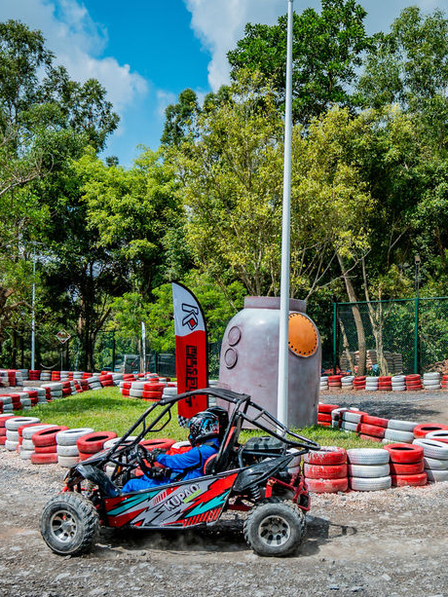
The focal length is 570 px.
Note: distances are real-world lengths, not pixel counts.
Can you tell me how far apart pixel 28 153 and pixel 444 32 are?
24.4m

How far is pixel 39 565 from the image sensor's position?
17.6 feet

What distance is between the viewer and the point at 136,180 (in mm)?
31525

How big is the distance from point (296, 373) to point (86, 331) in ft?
86.5

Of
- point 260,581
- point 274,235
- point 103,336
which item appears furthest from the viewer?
point 103,336

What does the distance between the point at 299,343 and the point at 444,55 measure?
2726cm

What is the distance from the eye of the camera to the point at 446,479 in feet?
27.1

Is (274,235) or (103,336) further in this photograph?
(103,336)

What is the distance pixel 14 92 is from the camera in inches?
1570

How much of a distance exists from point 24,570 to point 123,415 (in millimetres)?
9138

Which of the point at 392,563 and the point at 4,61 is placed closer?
the point at 392,563

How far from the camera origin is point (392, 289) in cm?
3150

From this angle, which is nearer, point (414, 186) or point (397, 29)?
point (414, 186)

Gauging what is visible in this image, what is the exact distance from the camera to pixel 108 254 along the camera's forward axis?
114 ft

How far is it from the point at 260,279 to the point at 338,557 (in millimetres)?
12648

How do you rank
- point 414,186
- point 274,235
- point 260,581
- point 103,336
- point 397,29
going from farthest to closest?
point 103,336 > point 397,29 > point 414,186 > point 274,235 > point 260,581

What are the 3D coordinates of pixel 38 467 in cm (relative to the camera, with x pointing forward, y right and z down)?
(942, -306, 279)

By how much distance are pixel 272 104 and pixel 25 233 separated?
1498 cm

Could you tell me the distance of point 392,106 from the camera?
1070 inches

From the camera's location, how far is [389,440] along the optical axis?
991 centimetres

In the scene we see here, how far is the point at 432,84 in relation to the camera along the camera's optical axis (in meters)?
31.8

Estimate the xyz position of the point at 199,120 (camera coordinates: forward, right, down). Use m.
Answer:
(17.80, -0.78, -5.60)

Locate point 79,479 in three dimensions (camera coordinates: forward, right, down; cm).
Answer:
(586, -148, 186)
